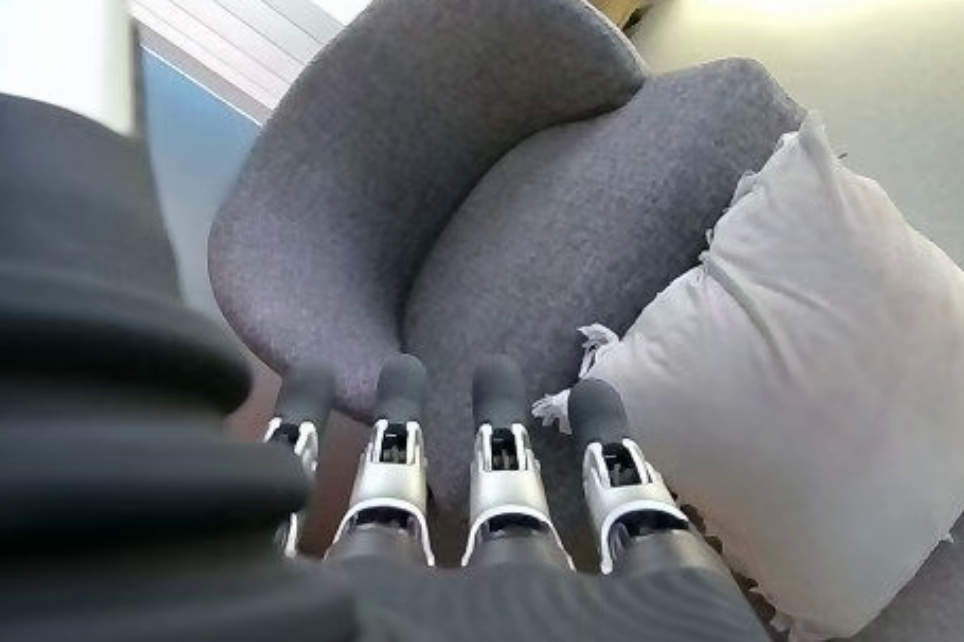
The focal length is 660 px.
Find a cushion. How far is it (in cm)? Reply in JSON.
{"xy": [825, 388], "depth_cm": 59.2}
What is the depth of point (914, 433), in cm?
58.6
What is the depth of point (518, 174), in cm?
106.3
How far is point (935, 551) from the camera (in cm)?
65.5
